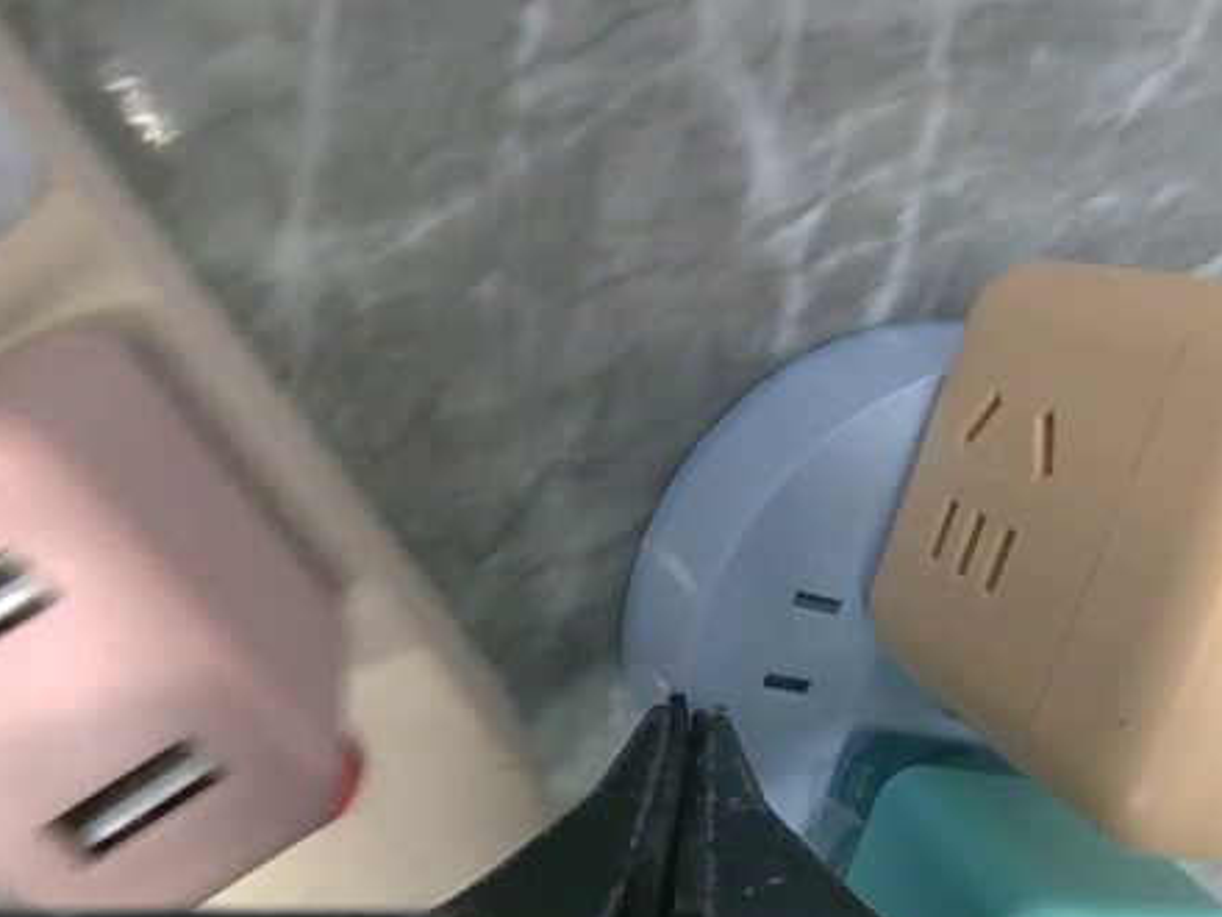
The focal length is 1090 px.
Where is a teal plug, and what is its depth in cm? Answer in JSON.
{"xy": [973, 860], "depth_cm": 13.3}
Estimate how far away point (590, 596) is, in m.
0.171
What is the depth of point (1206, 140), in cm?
17.9
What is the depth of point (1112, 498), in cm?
10.8
